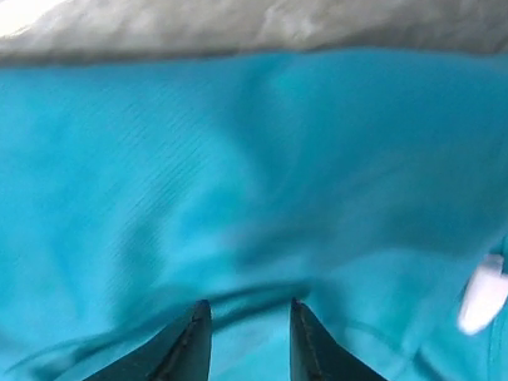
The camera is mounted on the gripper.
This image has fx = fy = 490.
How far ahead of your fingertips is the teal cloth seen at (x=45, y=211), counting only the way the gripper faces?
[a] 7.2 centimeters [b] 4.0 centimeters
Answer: b
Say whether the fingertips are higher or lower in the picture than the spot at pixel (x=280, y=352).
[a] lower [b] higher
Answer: b
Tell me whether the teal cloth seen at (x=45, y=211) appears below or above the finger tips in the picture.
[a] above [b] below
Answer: a
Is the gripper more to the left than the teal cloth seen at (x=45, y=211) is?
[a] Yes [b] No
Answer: b
